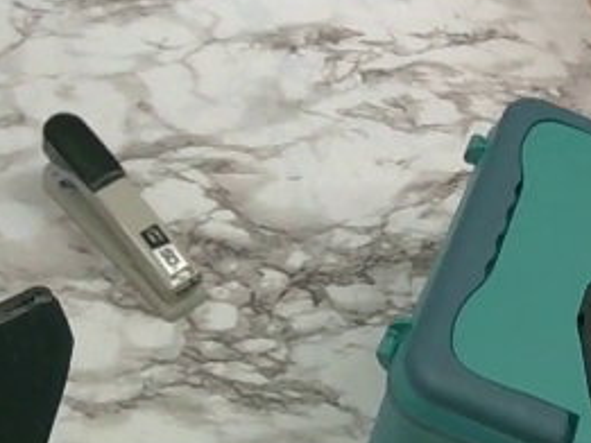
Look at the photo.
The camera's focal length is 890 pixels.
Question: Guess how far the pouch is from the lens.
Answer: not in the image

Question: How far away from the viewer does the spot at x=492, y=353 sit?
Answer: 0.395 metres

